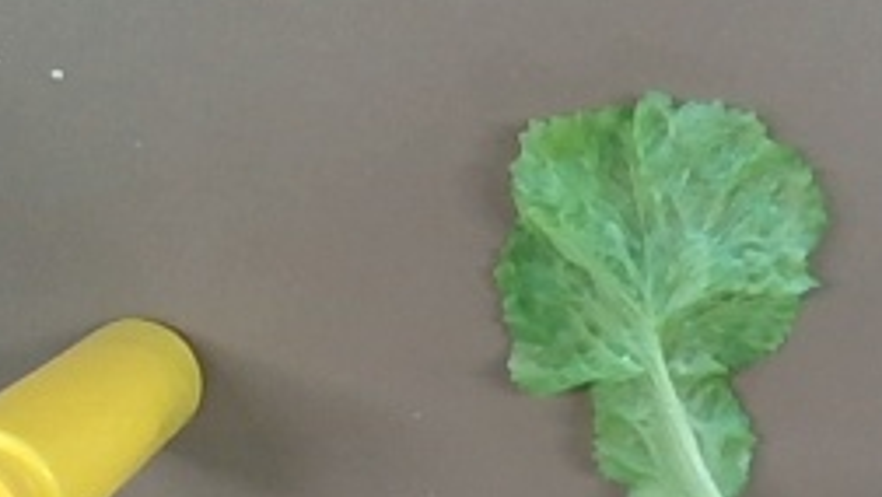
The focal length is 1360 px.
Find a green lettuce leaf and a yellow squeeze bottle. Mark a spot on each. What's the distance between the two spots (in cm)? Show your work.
Green lettuce leaf: at (649, 274), depth ≈ 47.4 cm
Yellow squeeze bottle: at (5, 481), depth ≈ 36.5 cm
Offset in the image plane ≈ 18.9 cm
Depth offset = 47.4 - 36.5 = 10.9 cm
Total distance = sqrt(offset in the image plane^2 + depth offset^2) = sqrt(18.9^2 + 10.9^2) = 21.8 cm
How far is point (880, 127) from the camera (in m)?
0.480
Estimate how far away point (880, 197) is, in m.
0.486
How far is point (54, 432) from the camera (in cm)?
39.3
